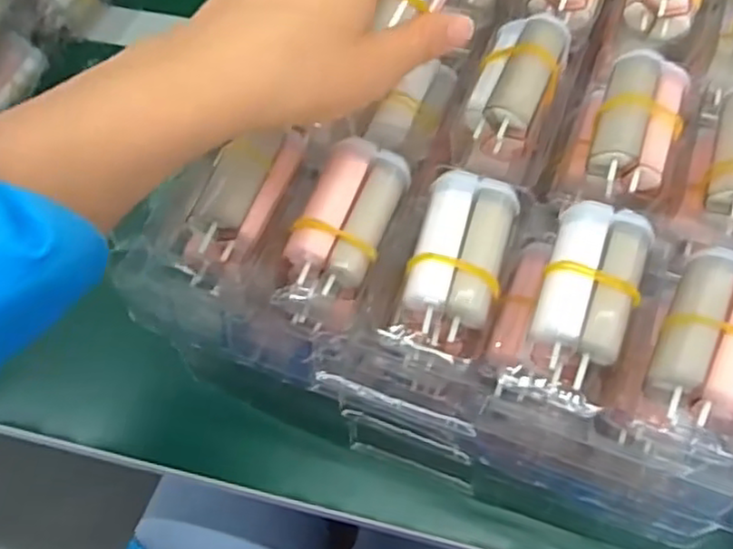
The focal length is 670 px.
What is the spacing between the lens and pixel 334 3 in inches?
9.69

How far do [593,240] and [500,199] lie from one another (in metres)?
0.041

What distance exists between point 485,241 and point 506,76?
0.291 feet

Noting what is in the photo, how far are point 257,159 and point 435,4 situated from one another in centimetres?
10.3

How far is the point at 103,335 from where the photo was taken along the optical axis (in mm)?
438

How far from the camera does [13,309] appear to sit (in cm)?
20.5

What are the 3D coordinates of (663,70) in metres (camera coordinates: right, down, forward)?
(0.136, -0.094, 0.308)

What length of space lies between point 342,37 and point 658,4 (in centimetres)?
18.3

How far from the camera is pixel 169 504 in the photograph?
507mm

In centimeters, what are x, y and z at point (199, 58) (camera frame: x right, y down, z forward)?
(-5.7, -7.4, 23.0)

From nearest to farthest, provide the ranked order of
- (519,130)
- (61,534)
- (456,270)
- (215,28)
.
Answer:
(215,28) → (456,270) → (519,130) → (61,534)

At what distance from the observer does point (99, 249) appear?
22.8 centimetres

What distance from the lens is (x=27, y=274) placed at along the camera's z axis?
197 mm

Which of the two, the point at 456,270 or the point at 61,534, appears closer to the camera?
the point at 456,270

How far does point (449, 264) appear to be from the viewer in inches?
10.46

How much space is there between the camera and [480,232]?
273mm

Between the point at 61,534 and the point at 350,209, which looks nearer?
the point at 350,209

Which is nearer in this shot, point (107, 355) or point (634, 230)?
point (634, 230)

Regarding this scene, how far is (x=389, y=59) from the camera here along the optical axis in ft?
0.857

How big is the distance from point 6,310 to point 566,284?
0.641 feet

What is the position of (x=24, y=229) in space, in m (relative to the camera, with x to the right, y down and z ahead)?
(-0.100, -0.013, 0.197)

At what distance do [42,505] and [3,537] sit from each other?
6.4cm

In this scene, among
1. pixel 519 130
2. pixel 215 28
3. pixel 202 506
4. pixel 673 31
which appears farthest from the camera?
pixel 202 506
